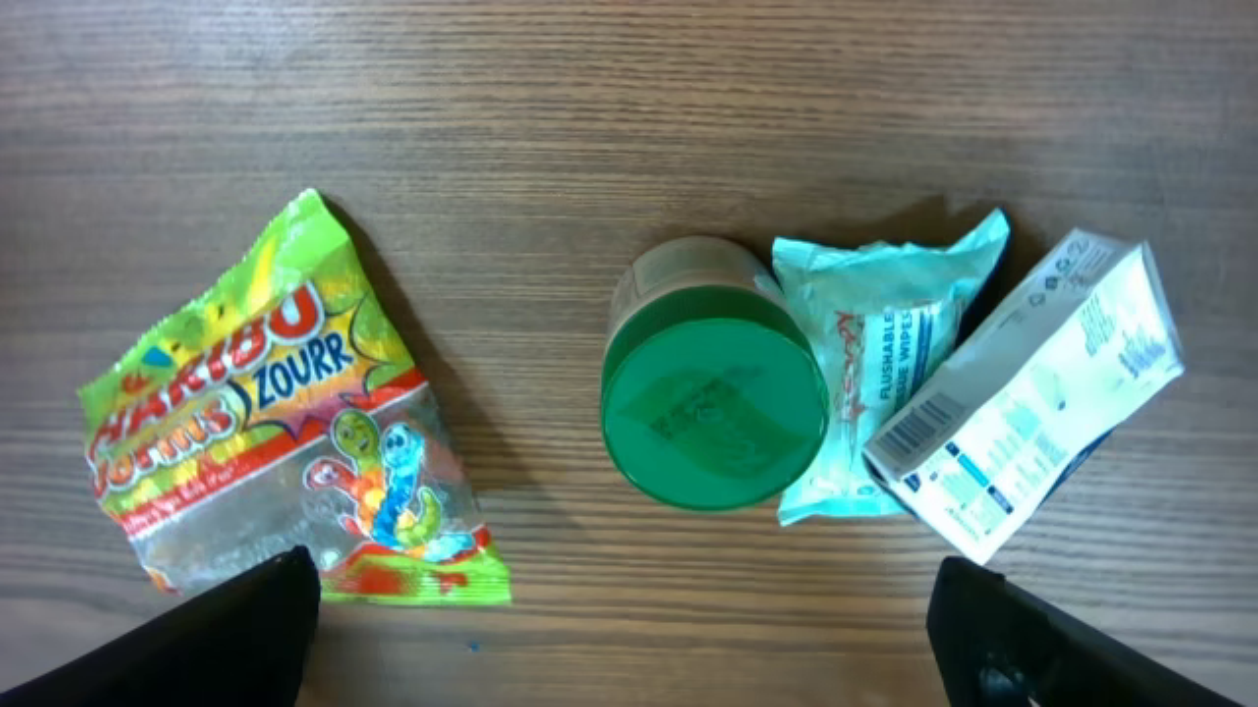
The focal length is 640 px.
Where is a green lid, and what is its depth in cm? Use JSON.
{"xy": [714, 383], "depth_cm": 18.1}
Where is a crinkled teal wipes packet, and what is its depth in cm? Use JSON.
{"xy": [879, 297], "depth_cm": 22.0}
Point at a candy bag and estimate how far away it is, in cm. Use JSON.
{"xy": [268, 442], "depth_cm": 23.2}
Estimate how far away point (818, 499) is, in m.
0.264
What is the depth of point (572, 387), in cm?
27.8
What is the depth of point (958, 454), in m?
0.217
